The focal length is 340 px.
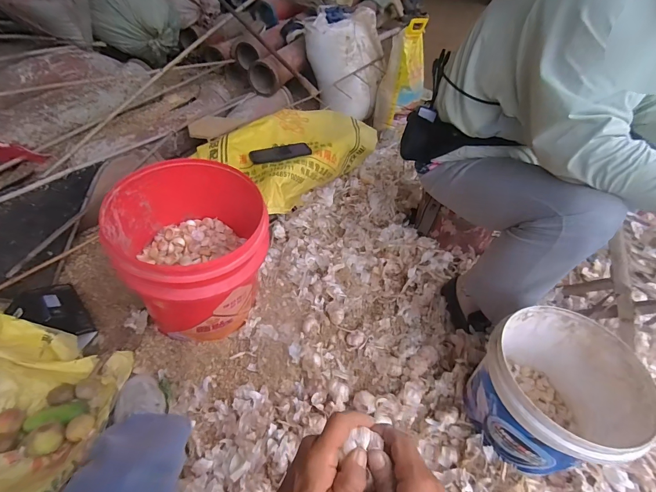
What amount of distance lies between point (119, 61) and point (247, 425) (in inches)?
64.19

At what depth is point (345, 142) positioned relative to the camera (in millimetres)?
1070

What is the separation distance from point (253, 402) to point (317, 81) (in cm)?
145.0

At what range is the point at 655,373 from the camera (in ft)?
2.662

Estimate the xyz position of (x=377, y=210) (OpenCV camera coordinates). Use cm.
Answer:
(17.2, -12.3, 118.2)

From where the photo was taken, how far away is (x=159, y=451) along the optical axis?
0.499 meters

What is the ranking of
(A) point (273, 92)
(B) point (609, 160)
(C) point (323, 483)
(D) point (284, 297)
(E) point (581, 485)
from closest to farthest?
(C) point (323, 483) → (B) point (609, 160) → (E) point (581, 485) → (D) point (284, 297) → (A) point (273, 92)

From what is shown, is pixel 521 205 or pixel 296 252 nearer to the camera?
pixel 521 205

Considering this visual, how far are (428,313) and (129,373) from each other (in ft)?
2.498

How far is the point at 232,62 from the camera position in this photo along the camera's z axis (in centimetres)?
175.3

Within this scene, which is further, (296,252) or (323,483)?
(296,252)

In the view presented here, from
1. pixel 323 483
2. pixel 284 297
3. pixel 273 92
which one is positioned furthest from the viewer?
pixel 273 92

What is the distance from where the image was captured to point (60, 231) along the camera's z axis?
0.931 meters

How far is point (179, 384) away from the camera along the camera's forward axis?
76.4cm

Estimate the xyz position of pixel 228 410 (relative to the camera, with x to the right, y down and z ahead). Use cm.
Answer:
(-22.0, 36.3, 74.5)

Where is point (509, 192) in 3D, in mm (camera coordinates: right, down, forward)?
(373, -110, 691)

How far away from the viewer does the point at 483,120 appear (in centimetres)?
71.0

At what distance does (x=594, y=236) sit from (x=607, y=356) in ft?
0.828

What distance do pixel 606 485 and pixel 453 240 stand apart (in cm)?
63.8

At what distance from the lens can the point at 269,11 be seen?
6.080ft

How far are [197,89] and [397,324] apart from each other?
4.796ft

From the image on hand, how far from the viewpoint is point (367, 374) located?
81.5cm
